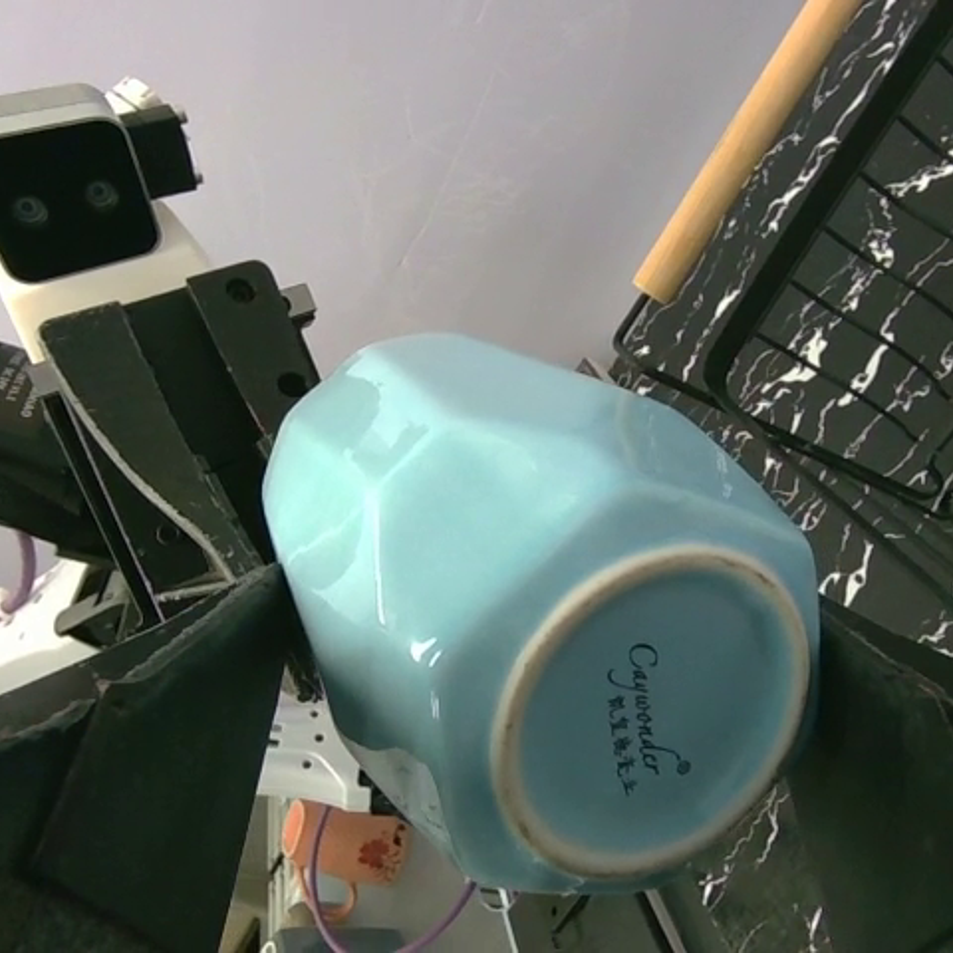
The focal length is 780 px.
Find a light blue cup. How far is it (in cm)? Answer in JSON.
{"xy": [556, 604], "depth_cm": 8.9}
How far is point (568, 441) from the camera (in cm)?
10.1
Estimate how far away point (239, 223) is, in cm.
64.8
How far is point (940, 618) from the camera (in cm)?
38.2
